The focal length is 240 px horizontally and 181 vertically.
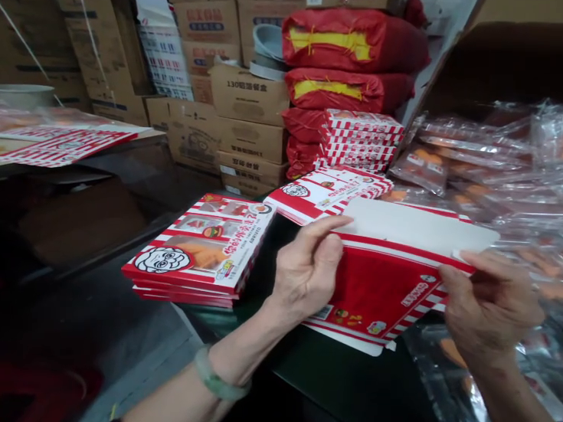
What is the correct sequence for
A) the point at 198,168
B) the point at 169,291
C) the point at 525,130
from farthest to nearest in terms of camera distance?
the point at 198,168 > the point at 525,130 > the point at 169,291

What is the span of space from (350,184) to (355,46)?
81.6 centimetres

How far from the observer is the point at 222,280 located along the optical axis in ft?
0.940

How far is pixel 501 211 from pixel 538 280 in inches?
6.65

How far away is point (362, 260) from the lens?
0.221 meters

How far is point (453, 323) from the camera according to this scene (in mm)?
186

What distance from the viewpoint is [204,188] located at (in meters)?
2.071

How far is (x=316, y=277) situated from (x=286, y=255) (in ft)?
0.108

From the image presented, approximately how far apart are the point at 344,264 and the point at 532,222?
44.2cm

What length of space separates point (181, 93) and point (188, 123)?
1.331 feet

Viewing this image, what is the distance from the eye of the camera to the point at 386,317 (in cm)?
26.2

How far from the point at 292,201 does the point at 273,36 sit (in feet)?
4.031

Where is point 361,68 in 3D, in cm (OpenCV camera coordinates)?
(30.9, -73.7, 86.3)

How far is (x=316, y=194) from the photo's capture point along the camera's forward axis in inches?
18.57

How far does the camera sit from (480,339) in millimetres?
172

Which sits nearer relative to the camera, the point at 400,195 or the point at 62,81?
the point at 400,195

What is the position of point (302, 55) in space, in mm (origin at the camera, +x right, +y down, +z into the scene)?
(87, -852, 938)

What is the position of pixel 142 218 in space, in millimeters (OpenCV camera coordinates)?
(-731, 48, 1379)

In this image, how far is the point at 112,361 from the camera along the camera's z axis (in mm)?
920

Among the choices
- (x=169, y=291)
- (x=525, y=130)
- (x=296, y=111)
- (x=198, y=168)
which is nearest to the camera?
(x=169, y=291)

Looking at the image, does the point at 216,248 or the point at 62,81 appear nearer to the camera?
the point at 216,248

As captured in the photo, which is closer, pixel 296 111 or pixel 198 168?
pixel 296 111

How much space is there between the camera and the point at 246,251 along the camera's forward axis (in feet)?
1.071
